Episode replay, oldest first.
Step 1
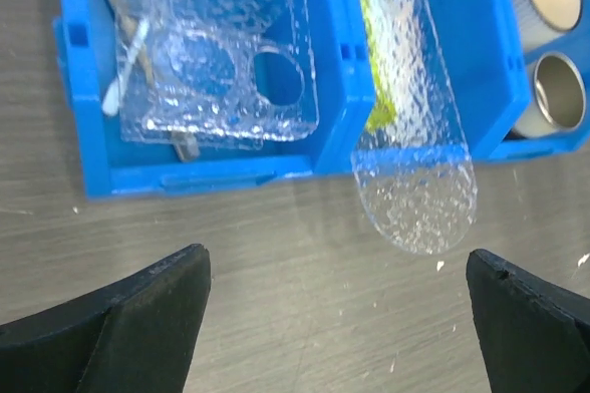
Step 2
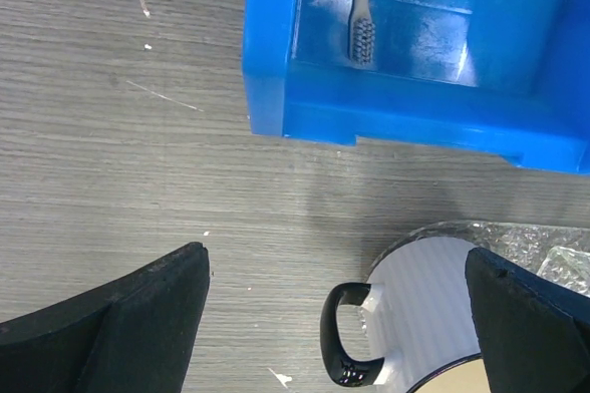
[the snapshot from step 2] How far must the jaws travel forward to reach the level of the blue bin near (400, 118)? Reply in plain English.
Looks like 5.1cm.
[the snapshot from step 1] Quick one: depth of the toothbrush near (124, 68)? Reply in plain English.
Around 27.5cm.
